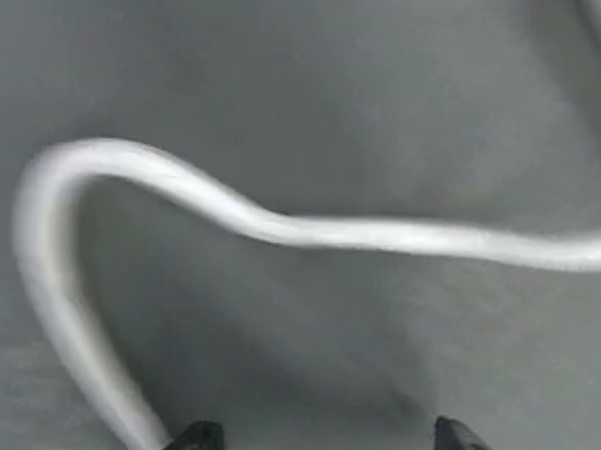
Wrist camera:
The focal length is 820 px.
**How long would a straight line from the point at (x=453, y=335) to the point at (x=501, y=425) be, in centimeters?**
2.2

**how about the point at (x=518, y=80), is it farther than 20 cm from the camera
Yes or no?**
no

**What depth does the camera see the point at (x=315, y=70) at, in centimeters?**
13.5

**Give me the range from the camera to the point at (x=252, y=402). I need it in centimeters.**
14.7

